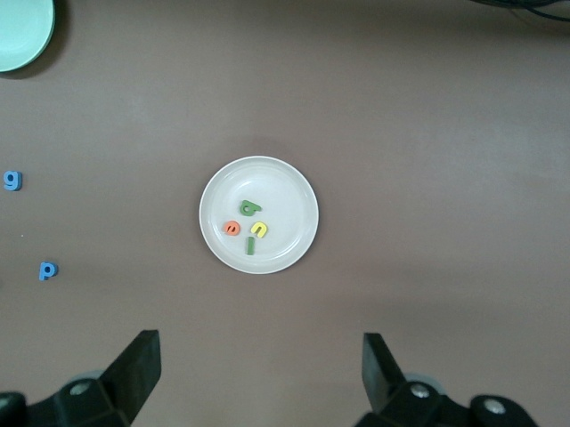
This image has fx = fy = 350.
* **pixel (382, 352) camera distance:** 5.0 inches
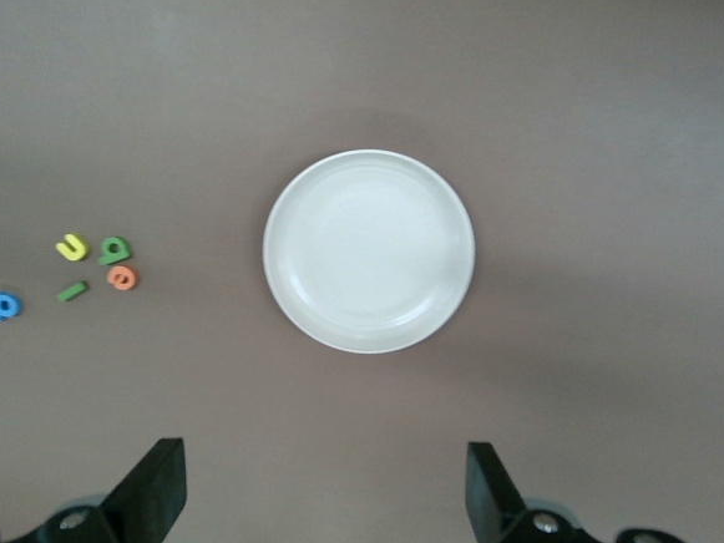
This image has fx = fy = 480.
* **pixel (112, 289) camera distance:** 19.8 inches
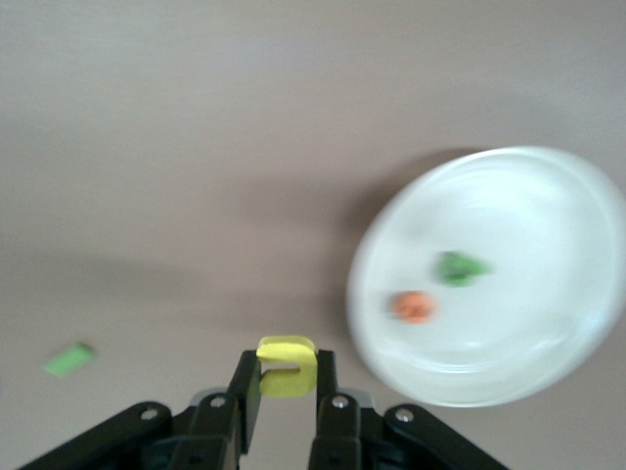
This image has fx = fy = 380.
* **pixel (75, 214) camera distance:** 9.9 inches
